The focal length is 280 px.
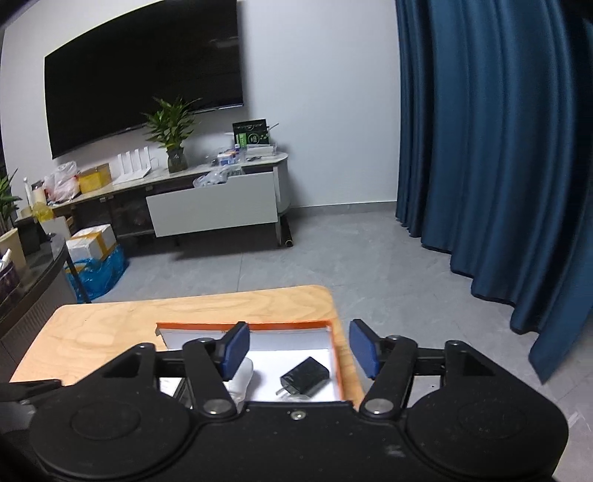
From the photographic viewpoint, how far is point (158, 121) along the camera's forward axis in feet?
3.730

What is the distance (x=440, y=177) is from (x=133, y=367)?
1.358m

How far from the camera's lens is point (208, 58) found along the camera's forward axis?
1.155 m

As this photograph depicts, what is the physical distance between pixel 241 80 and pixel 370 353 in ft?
5.161

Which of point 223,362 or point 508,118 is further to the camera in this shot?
point 508,118

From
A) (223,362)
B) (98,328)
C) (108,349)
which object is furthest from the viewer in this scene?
(98,328)

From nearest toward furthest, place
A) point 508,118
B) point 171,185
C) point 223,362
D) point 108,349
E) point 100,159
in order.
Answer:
point 223,362
point 108,349
point 508,118
point 171,185
point 100,159

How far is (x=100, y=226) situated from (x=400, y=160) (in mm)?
1736

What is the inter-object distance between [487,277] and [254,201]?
104.1 centimetres

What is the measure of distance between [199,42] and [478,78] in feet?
4.564

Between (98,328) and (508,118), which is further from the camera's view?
(508,118)

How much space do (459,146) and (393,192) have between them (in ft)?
2.333

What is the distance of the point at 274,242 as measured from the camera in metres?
1.498

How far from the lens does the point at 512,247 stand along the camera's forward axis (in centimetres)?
79.9

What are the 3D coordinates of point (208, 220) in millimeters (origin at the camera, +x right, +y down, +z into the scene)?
(-413, -187, 1216)

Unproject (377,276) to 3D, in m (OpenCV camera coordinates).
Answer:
(0.341, 0.065, 1.174)

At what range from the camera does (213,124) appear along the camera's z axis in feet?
4.663

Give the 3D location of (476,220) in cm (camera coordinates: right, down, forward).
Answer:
(74.0, -16.9, 97.8)

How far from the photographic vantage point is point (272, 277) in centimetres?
120.4

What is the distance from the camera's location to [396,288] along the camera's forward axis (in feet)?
3.550

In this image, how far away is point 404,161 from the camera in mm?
1427

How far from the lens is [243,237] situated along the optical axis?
5.129ft

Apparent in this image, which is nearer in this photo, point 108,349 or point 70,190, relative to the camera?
point 108,349
